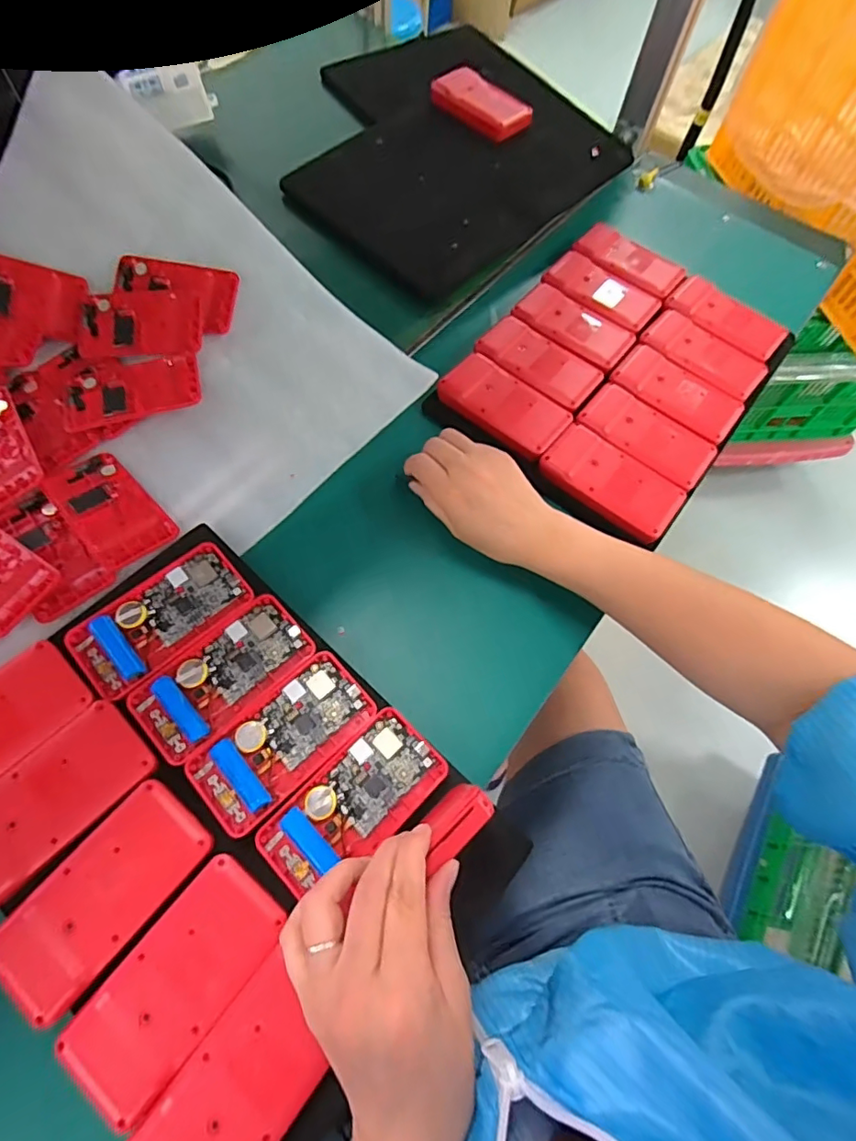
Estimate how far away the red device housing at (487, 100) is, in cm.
64.5
